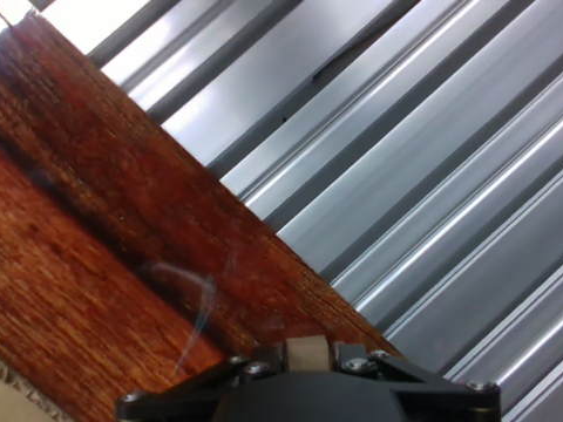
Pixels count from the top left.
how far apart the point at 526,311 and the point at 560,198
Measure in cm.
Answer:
6.3 cm
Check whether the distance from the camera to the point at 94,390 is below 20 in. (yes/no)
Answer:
Yes
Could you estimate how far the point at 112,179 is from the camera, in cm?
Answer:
27.2 cm
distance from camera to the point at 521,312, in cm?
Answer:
27.6 cm
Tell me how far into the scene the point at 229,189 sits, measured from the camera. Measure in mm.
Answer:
273 mm
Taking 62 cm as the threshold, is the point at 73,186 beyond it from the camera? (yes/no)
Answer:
No
